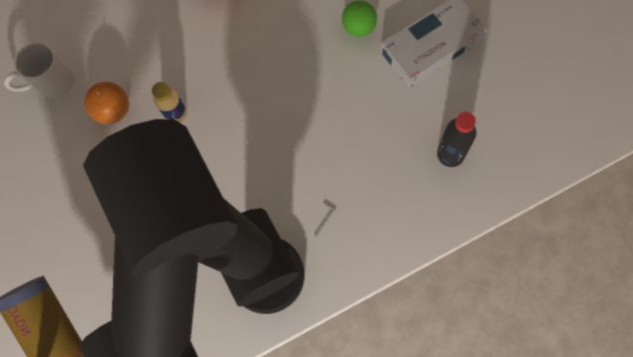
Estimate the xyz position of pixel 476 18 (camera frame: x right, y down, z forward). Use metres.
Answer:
(0.296, -0.294, 1.155)

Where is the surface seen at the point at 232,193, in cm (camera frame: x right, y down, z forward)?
(-14.9, 2.7, 111.4)

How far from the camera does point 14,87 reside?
1.16m

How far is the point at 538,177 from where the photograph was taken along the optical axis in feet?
3.59

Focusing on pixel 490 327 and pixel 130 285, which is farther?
pixel 490 327

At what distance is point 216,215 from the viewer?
1.720 feet

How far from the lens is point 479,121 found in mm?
1132

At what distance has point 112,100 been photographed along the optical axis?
43.70 inches

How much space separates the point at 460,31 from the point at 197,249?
0.77m

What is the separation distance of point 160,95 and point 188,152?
0.56 metres

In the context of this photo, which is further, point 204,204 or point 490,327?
point 490,327

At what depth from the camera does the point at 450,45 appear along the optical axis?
3.743 feet

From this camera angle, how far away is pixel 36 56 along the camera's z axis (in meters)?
1.17

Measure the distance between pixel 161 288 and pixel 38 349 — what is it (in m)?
0.37

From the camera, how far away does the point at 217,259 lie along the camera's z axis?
67.7 centimetres

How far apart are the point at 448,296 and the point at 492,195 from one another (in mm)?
787
